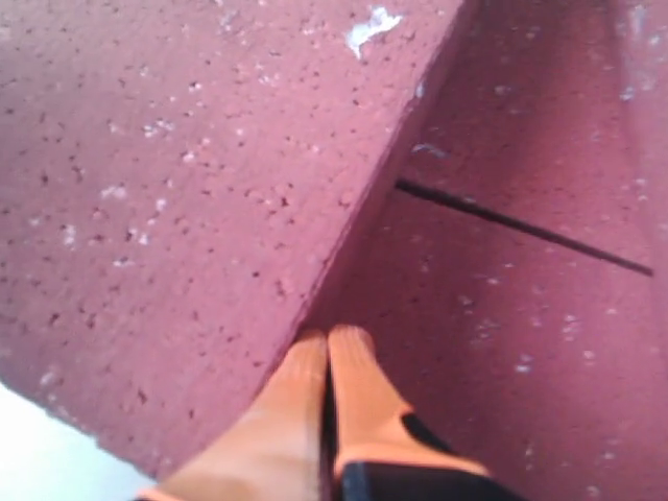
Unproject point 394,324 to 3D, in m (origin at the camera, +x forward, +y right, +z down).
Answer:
(0.184, 0.022, 0.034)

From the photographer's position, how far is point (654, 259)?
0.586 ft

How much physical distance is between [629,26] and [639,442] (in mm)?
145

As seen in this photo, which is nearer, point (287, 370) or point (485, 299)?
point (287, 370)

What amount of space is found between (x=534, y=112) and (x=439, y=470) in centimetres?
16.3

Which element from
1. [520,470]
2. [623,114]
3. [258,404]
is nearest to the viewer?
[258,404]

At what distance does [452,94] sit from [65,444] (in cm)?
19.2

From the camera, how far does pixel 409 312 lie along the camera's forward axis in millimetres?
184

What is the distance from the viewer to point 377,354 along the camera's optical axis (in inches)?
7.16

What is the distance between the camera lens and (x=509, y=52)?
203 millimetres

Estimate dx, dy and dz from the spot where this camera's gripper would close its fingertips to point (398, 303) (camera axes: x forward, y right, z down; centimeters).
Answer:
(6.5, 2.4, -0.5)

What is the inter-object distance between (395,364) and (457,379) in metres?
0.022

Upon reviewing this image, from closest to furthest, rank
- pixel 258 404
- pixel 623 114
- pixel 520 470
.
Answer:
pixel 258 404 < pixel 520 470 < pixel 623 114

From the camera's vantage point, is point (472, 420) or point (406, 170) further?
point (406, 170)

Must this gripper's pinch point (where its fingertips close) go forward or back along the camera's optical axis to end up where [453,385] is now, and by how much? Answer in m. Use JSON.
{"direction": "forward", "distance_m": 0.057}

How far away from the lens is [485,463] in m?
0.170

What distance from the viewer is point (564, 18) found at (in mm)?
204

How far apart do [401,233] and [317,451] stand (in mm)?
127

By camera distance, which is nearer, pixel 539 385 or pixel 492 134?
pixel 539 385

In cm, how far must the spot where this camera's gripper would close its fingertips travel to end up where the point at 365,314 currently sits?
6.7

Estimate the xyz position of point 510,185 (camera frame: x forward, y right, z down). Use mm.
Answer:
(191, 66, -16)

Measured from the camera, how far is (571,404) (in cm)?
17.1

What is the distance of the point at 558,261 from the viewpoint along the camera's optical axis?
18.2 cm

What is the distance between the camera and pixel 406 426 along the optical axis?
0.254ft

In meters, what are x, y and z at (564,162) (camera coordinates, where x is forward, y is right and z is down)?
(0.190, 0.085, -0.024)

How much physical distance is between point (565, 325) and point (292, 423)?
0.432ft

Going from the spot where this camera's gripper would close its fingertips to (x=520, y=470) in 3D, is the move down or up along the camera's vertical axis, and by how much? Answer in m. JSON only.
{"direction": "down", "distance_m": 0.046}
